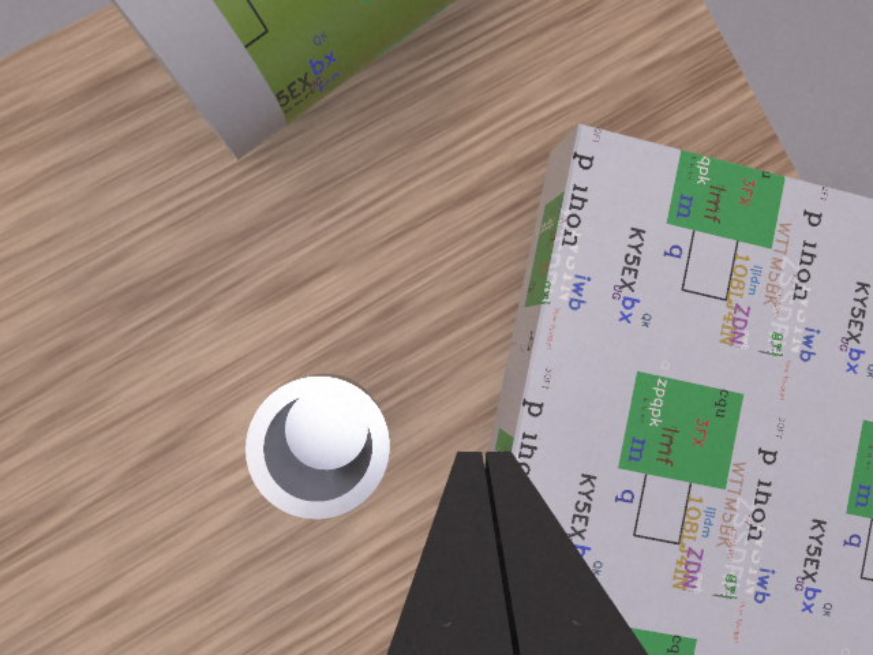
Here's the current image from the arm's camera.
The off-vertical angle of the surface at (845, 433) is 90 degrees.
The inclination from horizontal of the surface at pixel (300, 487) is 89 degrees.
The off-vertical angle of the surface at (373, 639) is 90 degrees.
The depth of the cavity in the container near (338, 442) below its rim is 30 millimeters.
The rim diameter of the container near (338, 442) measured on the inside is 25 millimeters.
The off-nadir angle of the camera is 6 degrees.
